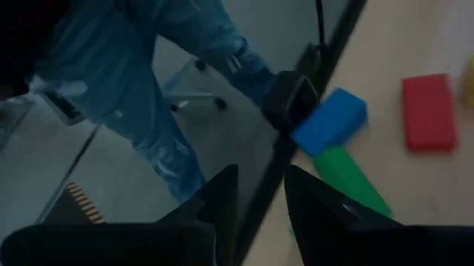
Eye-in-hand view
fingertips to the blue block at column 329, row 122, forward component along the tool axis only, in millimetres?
About 95 millimetres
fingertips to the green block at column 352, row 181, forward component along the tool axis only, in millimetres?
About 55 millimetres
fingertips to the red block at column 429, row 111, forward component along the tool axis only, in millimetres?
About 83 millimetres
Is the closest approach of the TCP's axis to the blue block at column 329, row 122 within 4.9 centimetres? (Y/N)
N
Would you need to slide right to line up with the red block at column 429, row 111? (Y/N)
Y
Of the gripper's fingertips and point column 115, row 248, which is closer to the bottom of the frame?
Point column 115, row 248
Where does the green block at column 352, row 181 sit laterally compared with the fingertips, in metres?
Right by 0.072 metres
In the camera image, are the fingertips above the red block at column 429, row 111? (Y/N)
N
